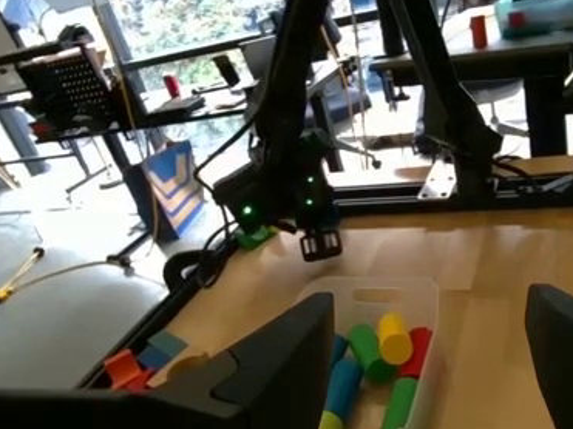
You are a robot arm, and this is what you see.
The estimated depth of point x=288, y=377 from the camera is 7.0cm.
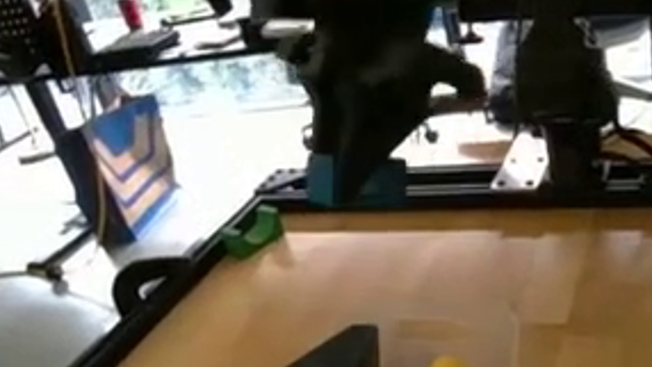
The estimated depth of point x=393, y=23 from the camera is 43.2cm.
